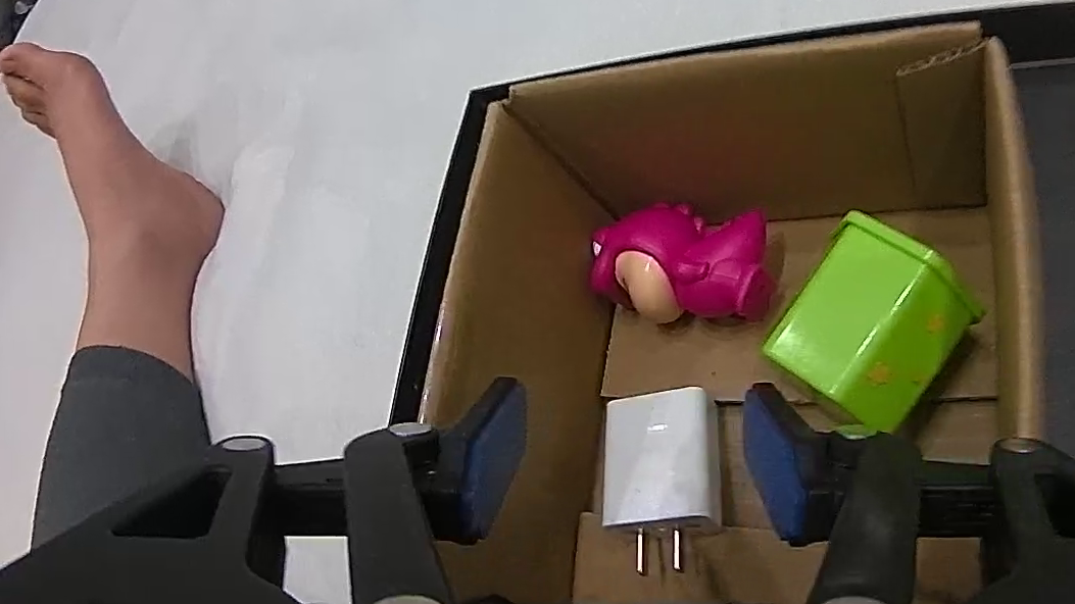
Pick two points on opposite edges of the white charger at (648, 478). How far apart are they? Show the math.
Actual span ≈ 4.0 cm
Endpoints: (600, 480), (721, 477)
Span in the image = √((721 − 600)² + (480 − 477)²) = 121 px
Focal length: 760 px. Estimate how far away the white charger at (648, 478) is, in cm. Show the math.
Depth = focal length × actual span ÷ span in the image = 760 × 4.0 ÷ 121 = 25.1 cm
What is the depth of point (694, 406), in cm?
24.7
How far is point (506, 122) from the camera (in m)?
0.239
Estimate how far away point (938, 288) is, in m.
0.201
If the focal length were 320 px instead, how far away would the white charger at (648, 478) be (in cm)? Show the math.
Depth = focal length × actual span ÷ span in the image = 320 × 4.0 ÷ 121 = 10.6 cm
